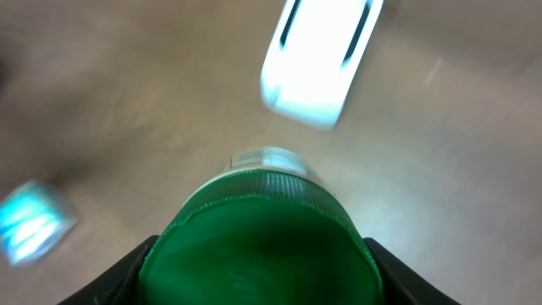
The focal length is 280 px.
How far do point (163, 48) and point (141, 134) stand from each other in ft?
0.431

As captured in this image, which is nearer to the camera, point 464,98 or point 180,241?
point 180,241

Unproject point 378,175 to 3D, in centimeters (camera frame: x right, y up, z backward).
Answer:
(11.6, -2.6, -29.1)

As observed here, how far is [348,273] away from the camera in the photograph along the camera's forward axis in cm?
7.0

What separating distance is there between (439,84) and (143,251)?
0.350 m

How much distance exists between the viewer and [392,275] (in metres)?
0.068

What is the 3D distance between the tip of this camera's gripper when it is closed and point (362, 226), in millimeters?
209

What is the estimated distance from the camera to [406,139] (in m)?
0.300

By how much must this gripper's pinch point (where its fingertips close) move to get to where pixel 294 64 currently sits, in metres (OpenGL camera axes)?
(0.025, 0.120, -0.176)

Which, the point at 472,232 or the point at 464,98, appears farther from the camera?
the point at 464,98

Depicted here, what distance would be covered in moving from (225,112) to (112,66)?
0.192 metres

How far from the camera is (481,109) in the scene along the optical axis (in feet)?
0.983

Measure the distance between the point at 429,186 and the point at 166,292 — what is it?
0.934 ft

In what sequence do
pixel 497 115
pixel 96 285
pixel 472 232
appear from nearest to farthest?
pixel 96 285, pixel 472 232, pixel 497 115

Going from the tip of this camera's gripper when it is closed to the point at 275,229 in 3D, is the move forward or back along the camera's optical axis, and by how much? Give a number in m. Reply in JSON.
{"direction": "back", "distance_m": 0.026}

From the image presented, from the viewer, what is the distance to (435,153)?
291 mm

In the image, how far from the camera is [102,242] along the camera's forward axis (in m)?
0.305

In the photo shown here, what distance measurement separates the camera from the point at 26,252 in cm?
28.4

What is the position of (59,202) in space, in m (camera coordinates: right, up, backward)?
(-0.252, -0.061, -0.329)

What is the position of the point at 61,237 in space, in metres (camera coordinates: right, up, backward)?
(-0.239, -0.100, -0.313)

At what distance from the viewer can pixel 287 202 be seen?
69mm

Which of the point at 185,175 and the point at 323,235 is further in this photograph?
the point at 185,175

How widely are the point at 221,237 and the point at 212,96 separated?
0.302m

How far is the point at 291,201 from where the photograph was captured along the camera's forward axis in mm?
69

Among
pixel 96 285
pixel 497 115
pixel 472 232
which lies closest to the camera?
pixel 96 285

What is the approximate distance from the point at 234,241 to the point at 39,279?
14.05 inches

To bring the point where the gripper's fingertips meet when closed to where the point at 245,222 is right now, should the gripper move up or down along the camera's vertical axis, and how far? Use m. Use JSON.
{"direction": "up", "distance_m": 0.017}
